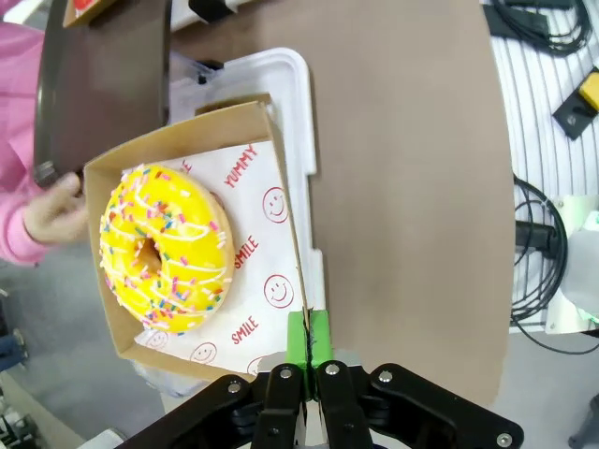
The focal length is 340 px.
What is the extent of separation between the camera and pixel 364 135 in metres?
0.423

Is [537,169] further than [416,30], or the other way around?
[537,169]

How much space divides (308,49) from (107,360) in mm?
2553

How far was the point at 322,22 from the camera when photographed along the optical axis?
1.392 feet

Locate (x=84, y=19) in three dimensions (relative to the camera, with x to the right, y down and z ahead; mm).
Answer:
(-276, -270, 310)

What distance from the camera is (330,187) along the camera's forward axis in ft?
1.466

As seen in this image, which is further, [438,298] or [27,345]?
[27,345]

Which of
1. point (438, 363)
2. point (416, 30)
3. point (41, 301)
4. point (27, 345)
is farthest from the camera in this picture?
point (27, 345)

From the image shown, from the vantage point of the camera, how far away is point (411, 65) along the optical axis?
39.0 centimetres

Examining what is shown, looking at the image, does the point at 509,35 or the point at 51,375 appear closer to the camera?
the point at 509,35

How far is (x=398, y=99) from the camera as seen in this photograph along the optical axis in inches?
15.82

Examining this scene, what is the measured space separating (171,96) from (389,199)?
389mm

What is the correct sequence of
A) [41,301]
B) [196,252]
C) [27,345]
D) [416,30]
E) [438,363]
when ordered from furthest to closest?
[27,345]
[41,301]
[438,363]
[416,30]
[196,252]

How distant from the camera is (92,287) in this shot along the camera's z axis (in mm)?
2093

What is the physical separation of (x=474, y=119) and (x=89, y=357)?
291.7 centimetres

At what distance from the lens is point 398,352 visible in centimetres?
43.5

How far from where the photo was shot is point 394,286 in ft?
1.407

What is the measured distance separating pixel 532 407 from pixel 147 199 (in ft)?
5.228

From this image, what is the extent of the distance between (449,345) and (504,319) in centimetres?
8.2

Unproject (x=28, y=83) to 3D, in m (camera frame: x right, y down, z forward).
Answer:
(-0.498, -0.267, 0.434)

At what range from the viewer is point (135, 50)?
29.1 centimetres

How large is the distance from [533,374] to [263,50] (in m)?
1.449

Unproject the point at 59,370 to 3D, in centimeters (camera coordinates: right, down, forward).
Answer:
(-237.5, 140.6, 253.7)
